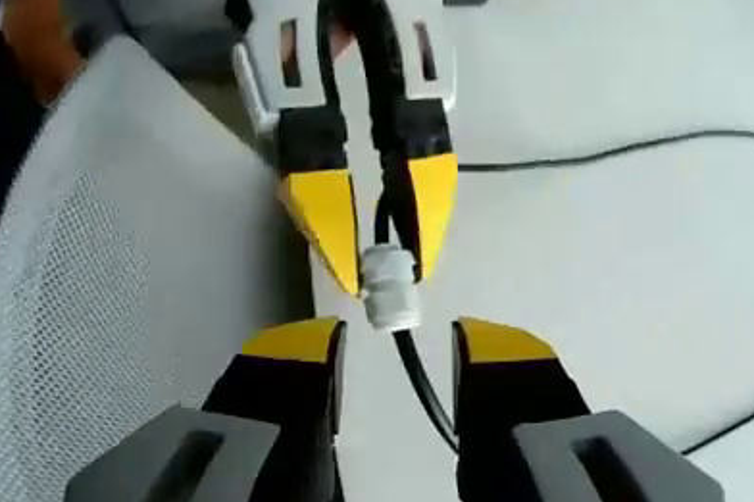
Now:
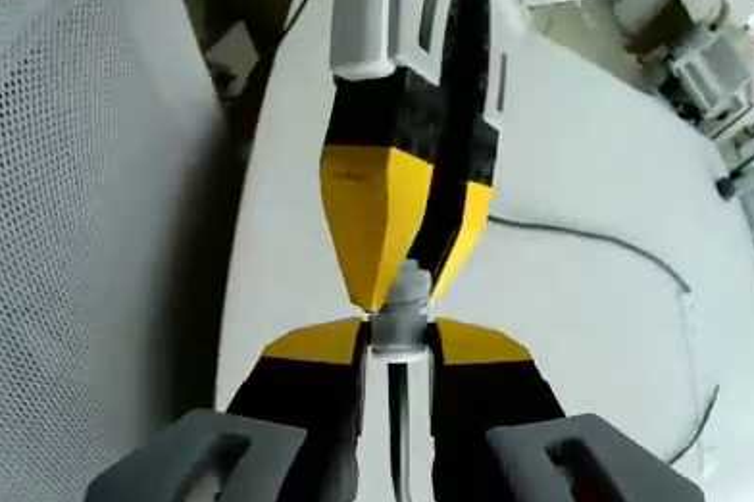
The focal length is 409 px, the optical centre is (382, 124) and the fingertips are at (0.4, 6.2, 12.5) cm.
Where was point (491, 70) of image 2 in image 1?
[404, 49]
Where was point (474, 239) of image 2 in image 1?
[446, 209]
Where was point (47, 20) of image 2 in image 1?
[73, 167]
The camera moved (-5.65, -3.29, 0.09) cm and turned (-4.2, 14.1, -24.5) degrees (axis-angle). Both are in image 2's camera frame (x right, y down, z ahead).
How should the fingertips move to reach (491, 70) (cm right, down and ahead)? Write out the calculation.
Same point in image 1: (404, 49)
Lens distortion: small
Without the rotation = (404, 49) rotated by (4.2, -14.1, 24.5) degrees = (342, 12)
Disparity in x = 342 - 491 = -149 px
Pixels from centre = 342 - 382 = -40 px
Depth = (focal length * move right - pixels from centre * move ahead) / disparity = (409 * (-5.65) - (-40) * 0.09) / (-149) = (-2310.85 - (-3.6)) / (-149) = -2307.25 / (-149) = 15.5 cm
Right of the camera = (x - centre x) * depth / focal length = (491 - 382) * 15.5 / 409 = 4.1 cm
Down from the camera = (y - centre y) * depth / focal length = (70 - 124) * 15.5 / 409 = -2.0 cm
Offset = (right, down, depth) - fingertips = (4.1, -2.0, 15.5) - (0.4, 6.2, 12.5) = (3.7, -8.2, 3.0) cm
Between the fingers? no
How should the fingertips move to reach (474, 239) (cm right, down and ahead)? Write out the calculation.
Same point in image 1: (446, 209)
Lens distortion: small
Without the rotation = (446, 209) rotated by (4.2, -14.1, 24.5) degrees = (313, 176)
Disparity in x = 313 - 474 = -161 px
Pixels from centre = 313 - 382 = -69 px
Depth = (focal length * move right - pixels from centre * move ahead) / disparity = (409 * (-5.65) - (-69) * 0.09) / (-161) = (-2310.85 - (-6.21)) / (-161) = -2304.64 / (-161) = 14.3 cm
Right of the camera ≈ 3.3 cm
Down from the camera ≈ 4.2 cm
Offset = (right, down, depth) - fingertips = (3.3, 4.2, 14.3) - (0.4, 6.2, 12.5) = (2.9, -2.0, 1.8) cm
Between the fingers? no
